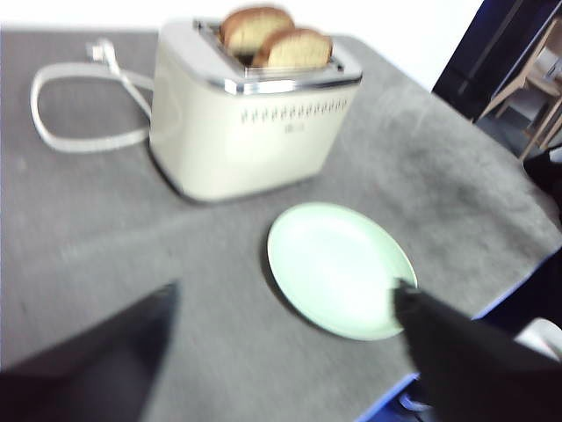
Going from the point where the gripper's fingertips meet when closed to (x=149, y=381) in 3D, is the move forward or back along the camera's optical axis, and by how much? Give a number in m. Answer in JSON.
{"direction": "back", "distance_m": 0.025}

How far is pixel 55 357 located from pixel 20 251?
1.302 feet

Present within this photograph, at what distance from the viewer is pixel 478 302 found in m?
0.563

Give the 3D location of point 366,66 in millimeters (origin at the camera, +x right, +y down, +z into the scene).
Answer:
(206, -378, 1041)

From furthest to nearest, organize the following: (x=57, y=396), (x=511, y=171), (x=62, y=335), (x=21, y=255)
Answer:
(x=511, y=171) → (x=21, y=255) → (x=62, y=335) → (x=57, y=396)

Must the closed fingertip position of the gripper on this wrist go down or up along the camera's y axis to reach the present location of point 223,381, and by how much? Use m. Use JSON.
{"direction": "down", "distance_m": 0.136}

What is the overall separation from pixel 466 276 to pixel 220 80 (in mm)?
446

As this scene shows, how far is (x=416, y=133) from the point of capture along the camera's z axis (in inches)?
34.06

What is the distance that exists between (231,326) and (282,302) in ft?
0.222

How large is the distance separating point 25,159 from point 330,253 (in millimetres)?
401

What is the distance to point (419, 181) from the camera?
28.87 inches

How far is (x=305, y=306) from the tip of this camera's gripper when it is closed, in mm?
332

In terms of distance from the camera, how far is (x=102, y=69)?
0.669 m

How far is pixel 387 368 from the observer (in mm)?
444

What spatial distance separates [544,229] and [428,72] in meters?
1.077

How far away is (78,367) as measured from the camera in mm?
80

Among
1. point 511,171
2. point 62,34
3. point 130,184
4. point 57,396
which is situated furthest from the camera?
point 511,171

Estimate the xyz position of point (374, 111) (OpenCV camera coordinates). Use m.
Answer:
(0.192, -0.221, 0.879)

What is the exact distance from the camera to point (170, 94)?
455 millimetres

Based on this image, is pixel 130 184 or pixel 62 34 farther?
pixel 62 34

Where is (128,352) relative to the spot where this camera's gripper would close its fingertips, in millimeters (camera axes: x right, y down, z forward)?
(-38, 7, -37)

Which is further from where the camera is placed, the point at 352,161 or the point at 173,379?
the point at 352,161

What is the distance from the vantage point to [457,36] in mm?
1566

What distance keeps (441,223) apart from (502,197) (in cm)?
20.9

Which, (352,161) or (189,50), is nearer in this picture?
(189,50)

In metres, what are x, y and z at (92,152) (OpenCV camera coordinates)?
(-0.261, -0.079, 0.538)

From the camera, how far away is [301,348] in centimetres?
43.0
